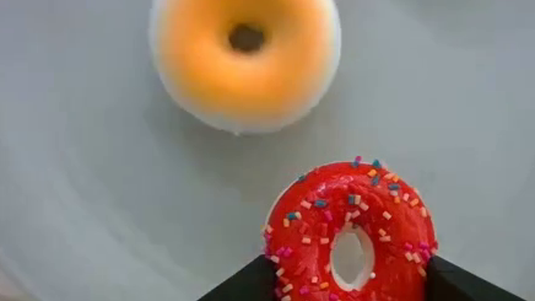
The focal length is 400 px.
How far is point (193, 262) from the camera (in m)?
0.12
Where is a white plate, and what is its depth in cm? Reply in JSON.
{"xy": [511, 91], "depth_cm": 12.5}
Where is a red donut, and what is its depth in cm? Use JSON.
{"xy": [350, 197], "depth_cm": 10.0}
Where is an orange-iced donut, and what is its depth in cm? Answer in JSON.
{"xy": [247, 42], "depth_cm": 10.4}
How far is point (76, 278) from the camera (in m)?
0.11
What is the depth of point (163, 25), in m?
0.10
